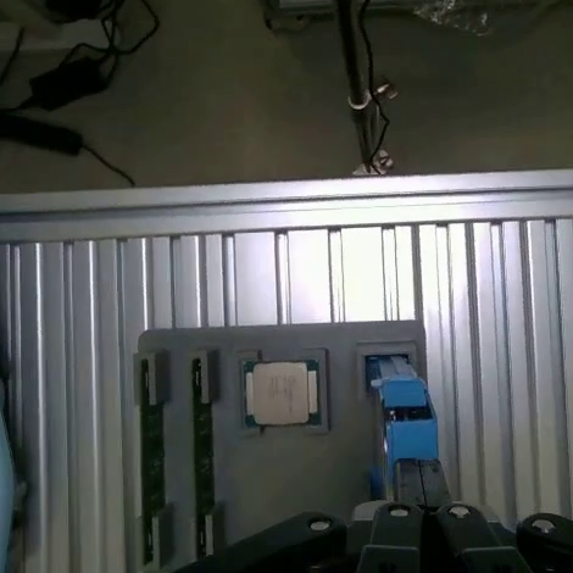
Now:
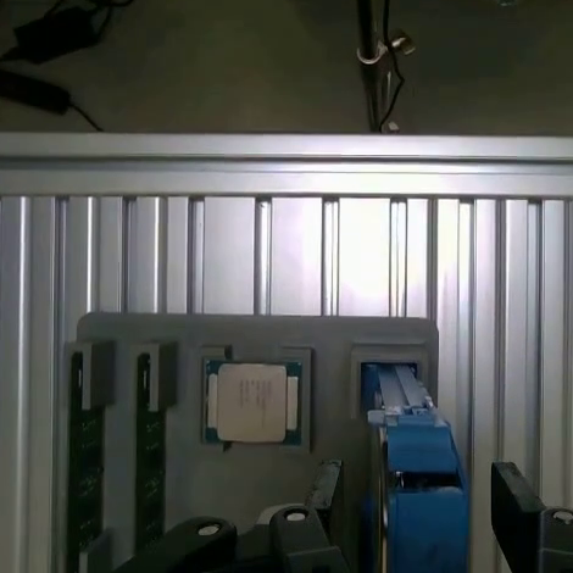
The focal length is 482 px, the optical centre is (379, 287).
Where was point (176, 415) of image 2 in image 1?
[220, 406]
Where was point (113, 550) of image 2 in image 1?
[175, 519]
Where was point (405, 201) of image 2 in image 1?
[393, 228]
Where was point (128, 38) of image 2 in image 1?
[134, 82]
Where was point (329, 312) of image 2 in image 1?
[338, 319]
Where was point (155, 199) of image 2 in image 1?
[195, 237]
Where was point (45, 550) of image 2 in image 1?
[119, 522]
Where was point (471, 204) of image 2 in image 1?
[445, 227]
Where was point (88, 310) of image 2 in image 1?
[145, 328]
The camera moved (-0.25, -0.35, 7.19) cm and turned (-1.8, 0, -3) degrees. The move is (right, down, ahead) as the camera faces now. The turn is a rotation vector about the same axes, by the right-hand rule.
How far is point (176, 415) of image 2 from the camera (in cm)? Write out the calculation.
In image 1: (220, 406)
Lens distortion: small
Corrected for the turn = (220, 406) rotated by (1.8, 0, 3) degrees = (216, 382)
Parallax in x = 216 - 176 = 40 px
Pixels from centre = 216 - 379 = -163 px
Depth = (focal length * move right - pixels from centre * move ahead) / parallax = (482 * (-0.25) - (-163) * 7.19) / 40 = (-120.5 - (-1171.97)) / 40 = 1051.47 / 40 = 26.3 cm
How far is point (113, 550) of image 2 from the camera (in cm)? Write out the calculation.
In image 1: (175, 519)
Lens distortion: small
Corrected for the turn = (175, 519) rotated by (1.8, 0, 3) degrees = (167, 490)
Parallax in y = 490 - 550 = -60 px
Pixels from centre = 490 - 287 = 203 px
Depth = (focal length * move down - pixels from centre * move ahead) / parallax = (482 * (-0.35) - 203 * 7.19) / (-60) = (-168.7 - 1459.57) / (-60) = -1628.27 / (-60) = 27.1 cm
